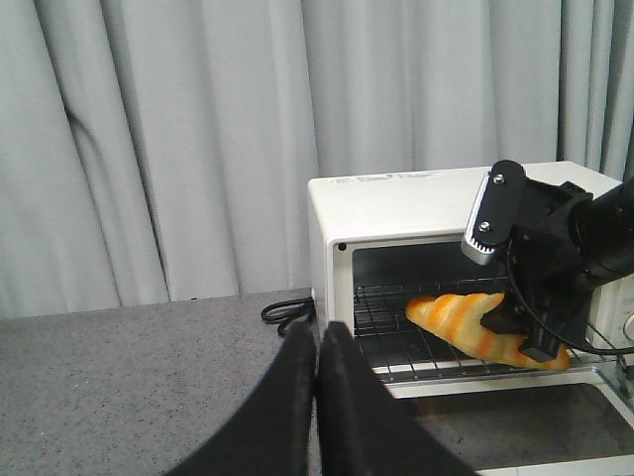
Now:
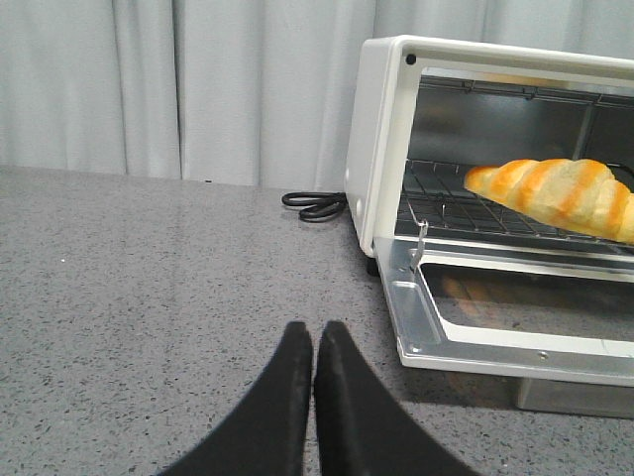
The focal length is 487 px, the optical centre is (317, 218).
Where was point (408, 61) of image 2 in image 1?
[340, 248]
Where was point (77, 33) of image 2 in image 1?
[57, 198]
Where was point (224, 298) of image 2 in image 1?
hidden
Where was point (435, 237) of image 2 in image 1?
[389, 364]
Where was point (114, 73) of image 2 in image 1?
[95, 225]
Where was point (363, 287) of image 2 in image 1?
hidden
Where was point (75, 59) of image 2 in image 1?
[59, 219]
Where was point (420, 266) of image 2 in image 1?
hidden
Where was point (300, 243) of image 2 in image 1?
hidden
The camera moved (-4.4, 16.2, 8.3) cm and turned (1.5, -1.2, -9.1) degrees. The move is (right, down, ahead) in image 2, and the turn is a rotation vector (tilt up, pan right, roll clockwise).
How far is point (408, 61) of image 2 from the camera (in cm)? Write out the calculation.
Match in image 1: (340, 248)
Lens distortion: small
Without the rotation = (340, 248) rotated by (-1.5, 1.2, 9.1) degrees = (344, 265)
Shift in y = 265 - 61 = 204 px
Pixels from centre = 265 - 218 = 47 px
Depth = (focal length × move down - pixels from centre × move ahead) / shift = (487 × 16.2 - 47 × 8.3) / 204 = (7889.4 - 390.1) / 204 = 7499.3 / 204 = 36.8 cm
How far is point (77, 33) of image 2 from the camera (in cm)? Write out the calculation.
Match in image 1: (57, 198)
Lens distortion: small
Without the rotation = (57, 198) rotated by (-1.5, 1.2, 9.1) degrees = (76, 171)
Shift in y = 171 - 33 = 138 px
Pixels from centre = 171 - 218 = -47 px
Depth = (focal length × move down - pixels from centre × move ahead) / shift = (487 × 16.2 - (-47) × 8.3) / 138 = (7889.4 - (-390.1)) / 138 = 8279.5 / 138 = 60.0 cm
